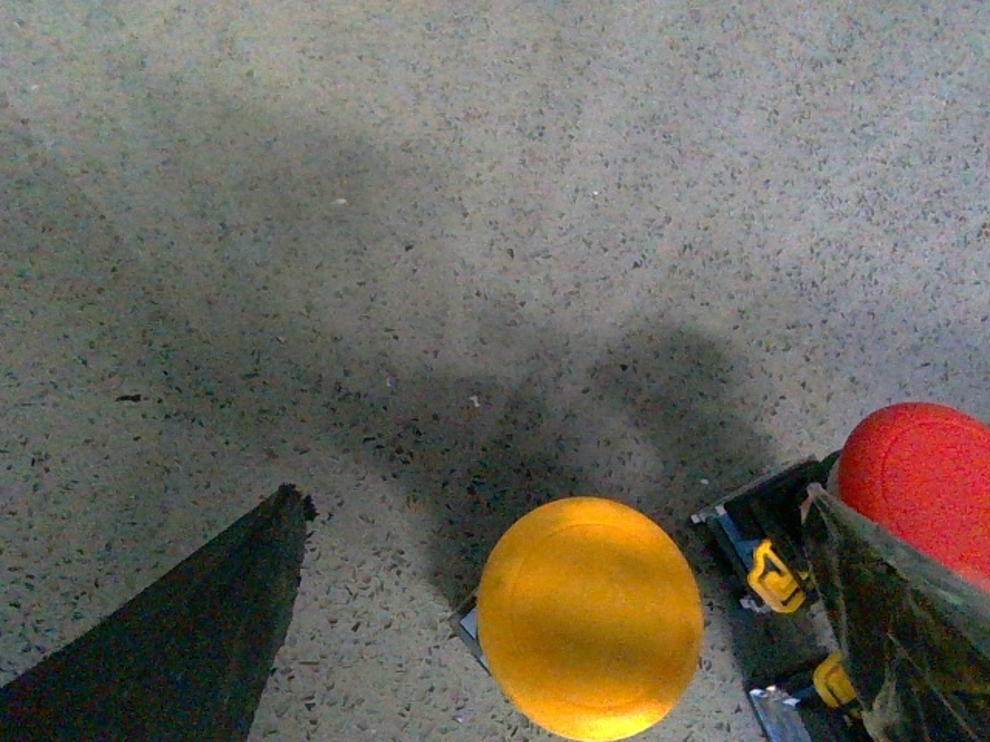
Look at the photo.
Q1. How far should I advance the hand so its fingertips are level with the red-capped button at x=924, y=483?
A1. 8 millimetres

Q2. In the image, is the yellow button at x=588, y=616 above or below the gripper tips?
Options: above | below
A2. below

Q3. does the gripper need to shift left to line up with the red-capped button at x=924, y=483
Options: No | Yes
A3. No

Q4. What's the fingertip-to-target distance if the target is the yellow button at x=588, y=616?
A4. 18 millimetres

